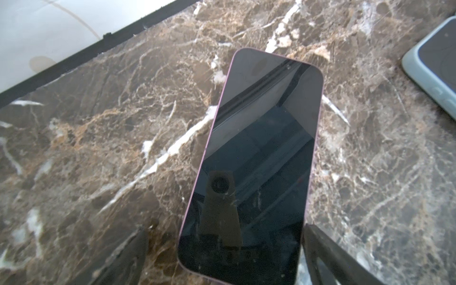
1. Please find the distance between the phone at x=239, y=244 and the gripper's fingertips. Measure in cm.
About 1.2 centimetres.
